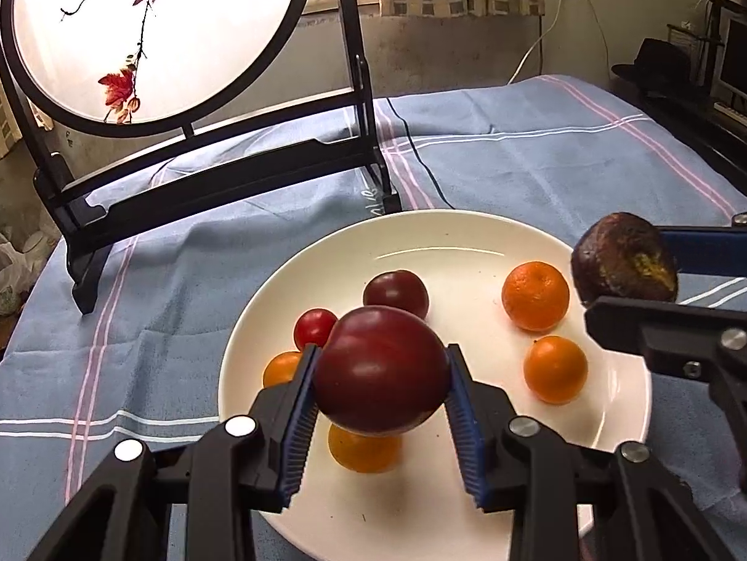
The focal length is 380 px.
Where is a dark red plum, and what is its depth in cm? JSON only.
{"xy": [380, 368], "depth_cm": 9.3}
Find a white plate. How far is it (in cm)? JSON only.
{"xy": [448, 239], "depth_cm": 29.1}
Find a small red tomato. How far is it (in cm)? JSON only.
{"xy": [314, 328], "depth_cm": 22.6}
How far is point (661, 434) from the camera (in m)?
0.17
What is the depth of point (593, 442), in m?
0.17
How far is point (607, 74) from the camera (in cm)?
101.9
